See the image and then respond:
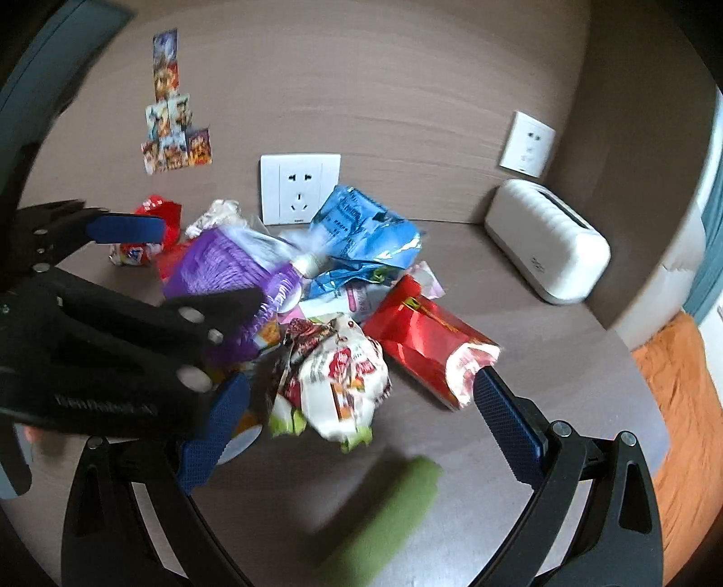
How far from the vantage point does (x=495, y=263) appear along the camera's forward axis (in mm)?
317

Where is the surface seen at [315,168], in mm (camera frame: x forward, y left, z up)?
(269, 47, 135)

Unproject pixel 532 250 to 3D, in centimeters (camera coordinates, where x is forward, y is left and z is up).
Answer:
(28.1, -20.6, 5.4)

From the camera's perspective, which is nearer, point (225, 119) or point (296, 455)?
point (296, 455)

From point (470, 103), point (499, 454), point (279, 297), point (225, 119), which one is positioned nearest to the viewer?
point (279, 297)

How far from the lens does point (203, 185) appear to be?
10.02 inches

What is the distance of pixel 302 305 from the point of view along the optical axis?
0.700ft

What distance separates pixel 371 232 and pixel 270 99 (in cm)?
17.6

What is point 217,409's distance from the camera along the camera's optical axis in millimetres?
79

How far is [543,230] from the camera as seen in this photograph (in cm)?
26.1

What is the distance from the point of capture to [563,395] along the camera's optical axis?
0.191m

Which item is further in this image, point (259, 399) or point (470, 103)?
point (470, 103)

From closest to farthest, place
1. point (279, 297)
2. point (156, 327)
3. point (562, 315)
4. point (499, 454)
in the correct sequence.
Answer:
1. point (156, 327)
2. point (279, 297)
3. point (499, 454)
4. point (562, 315)

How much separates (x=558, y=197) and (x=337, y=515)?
1.504 ft

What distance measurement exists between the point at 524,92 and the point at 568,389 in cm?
34.8

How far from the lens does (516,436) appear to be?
0.071 metres

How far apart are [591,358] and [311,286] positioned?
30.7 centimetres

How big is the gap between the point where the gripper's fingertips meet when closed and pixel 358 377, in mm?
8

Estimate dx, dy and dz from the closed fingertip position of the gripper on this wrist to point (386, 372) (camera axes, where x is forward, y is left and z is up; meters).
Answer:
(0.028, -0.014, -0.008)

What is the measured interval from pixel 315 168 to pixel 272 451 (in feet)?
0.858

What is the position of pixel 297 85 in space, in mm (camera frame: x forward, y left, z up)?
(204, 60, 203)

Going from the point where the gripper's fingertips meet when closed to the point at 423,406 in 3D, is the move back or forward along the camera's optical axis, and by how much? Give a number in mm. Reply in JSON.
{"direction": "forward", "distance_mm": 48}

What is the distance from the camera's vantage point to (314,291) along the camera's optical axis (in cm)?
21.0

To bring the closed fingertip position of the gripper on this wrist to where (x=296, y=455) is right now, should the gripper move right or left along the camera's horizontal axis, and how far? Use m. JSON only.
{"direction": "left", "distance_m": 0.039}

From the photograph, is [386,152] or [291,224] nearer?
[386,152]

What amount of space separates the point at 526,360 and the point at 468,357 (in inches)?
3.83

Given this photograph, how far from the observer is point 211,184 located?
0.844ft
